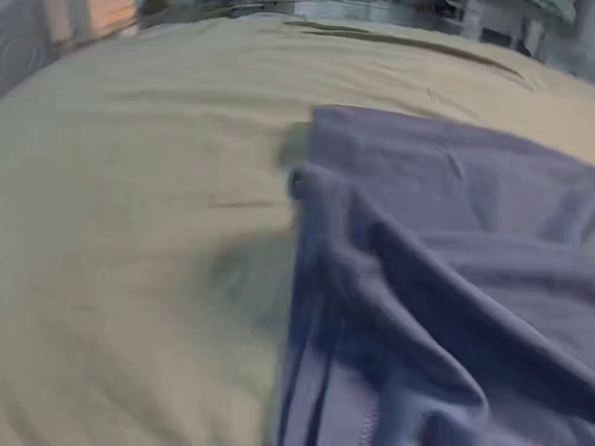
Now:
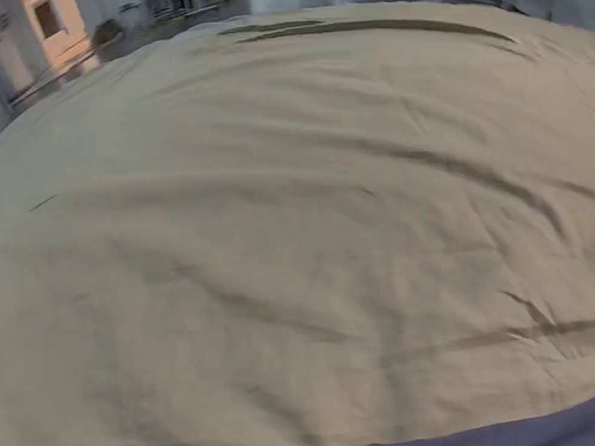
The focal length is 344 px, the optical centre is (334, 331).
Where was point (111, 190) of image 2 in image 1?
[203, 93]
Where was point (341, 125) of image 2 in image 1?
[384, 93]
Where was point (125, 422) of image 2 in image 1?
[216, 192]
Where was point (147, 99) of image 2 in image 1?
[225, 52]
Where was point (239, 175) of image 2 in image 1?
[311, 101]
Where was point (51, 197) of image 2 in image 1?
[139, 92]
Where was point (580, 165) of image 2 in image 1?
[549, 151]
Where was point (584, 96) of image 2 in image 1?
[569, 122]
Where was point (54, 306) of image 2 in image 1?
[151, 141]
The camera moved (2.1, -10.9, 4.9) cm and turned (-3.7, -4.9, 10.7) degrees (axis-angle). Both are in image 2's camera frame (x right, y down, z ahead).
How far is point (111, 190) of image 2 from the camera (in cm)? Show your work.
In image 1: (203, 93)
Lens distortion: too large to triangulate
Estimated depth ≈ 20.0 cm
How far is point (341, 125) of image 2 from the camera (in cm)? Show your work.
In image 1: (384, 93)
Lens distortion: too large to triangulate
Estimated depth ≈ 20.4 cm
